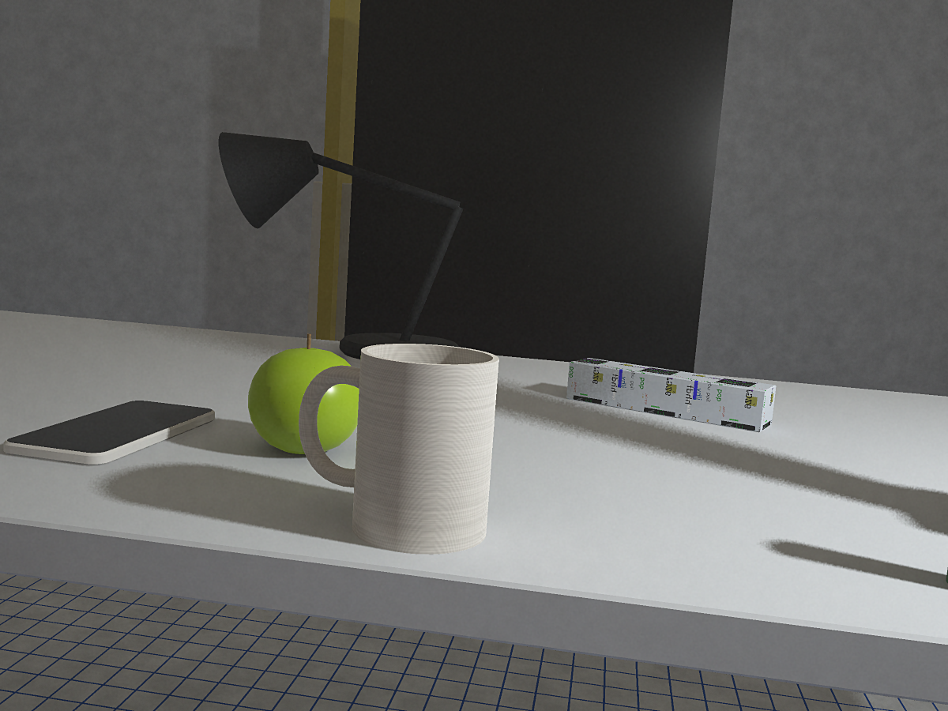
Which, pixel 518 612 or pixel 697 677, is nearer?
pixel 518 612

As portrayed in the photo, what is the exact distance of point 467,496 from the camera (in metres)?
0.44

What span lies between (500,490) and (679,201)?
154.0 centimetres

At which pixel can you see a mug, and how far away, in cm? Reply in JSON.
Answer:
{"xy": [414, 445], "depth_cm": 42.7}

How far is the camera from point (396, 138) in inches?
80.48

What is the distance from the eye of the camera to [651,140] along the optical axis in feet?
6.42

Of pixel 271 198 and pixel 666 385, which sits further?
pixel 271 198

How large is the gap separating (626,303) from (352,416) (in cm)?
149.4

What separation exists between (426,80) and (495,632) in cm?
177.7

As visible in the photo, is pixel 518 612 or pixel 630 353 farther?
pixel 630 353

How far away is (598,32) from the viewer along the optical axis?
1.94 m

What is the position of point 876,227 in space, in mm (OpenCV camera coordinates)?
(1682, -533, 3699)

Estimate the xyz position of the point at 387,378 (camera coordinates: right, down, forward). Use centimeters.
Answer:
(-4.2, 1.1, 42.8)

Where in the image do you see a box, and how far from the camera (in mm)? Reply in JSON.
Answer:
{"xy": [672, 393], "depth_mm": 812}

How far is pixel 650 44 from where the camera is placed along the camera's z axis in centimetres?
192.9

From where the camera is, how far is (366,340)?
3.471ft

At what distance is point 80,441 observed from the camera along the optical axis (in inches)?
22.26

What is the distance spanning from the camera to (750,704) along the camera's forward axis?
1.51 m

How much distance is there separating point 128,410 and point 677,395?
0.47m
